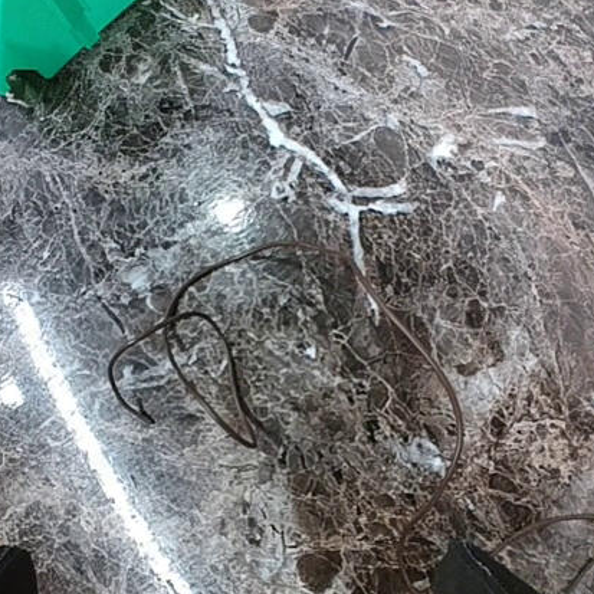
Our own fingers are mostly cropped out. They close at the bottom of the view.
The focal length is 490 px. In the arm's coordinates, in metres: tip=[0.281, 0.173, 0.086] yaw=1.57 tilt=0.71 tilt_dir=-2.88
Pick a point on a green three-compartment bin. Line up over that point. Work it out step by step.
Green three-compartment bin: pixel (6, 28)
Where the gripper would land: (283, 524)
Gap right in the picture ≈ -0.117 m
Gap up in the picture ≈ 0.217 m
Picture right, in the arm's axes = (cos(yaw), sin(yaw)) = (cos(1.57), sin(1.57)) = (0.001, 1.000)
Picture up, in the arm's axes = (-sin(yaw), cos(yaw)) = (-1.000, 0.001)
Move = gap right × picture right + gap up × picture up = -0.117 × (0.001, 1.000) + 0.217 × (-1.000, 0.001) = (-0.217, -0.117) m
Target = tip + move = (0.281, 0.173) + (-0.217, -0.117) = (0.064, 0.056) m
Distance to move = √((-0.217)² + (-0.117)²) = 0.247 m
Lined up before moving (within 0.02 m)? 0.247 ≥ 0.02, so no
